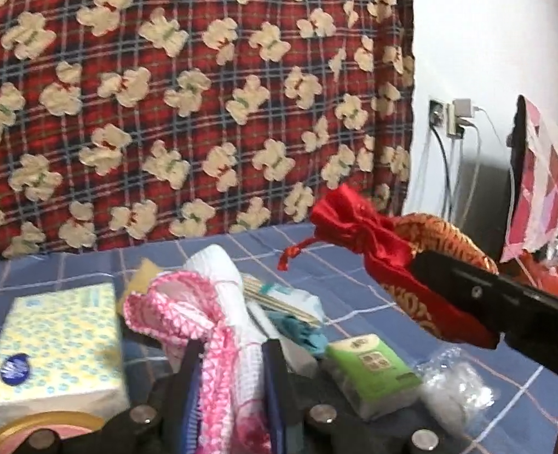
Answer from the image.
1. Camera-to-point <342, 412> range in centimetres?
The camera is 7.5 cm from point <342, 412>.
2. Please tell me the depth of point <177, 141> as seen from the camera. [centimetres]
47.9 cm or so.
3. Depth estimate for point <267, 277>, please. [centimetres]
40.7 cm or so.
4. For this image, determine the depth of point <487, 327>. [centimetres]
11.2 cm, roughly.
5. how far away is point <299, 16> from the camera in this shot
[centimetres]
51.5 cm or so.
6. How far away does point <142, 115> sit from the point where this was shot in centimetres?
I'd say 43.0 cm.
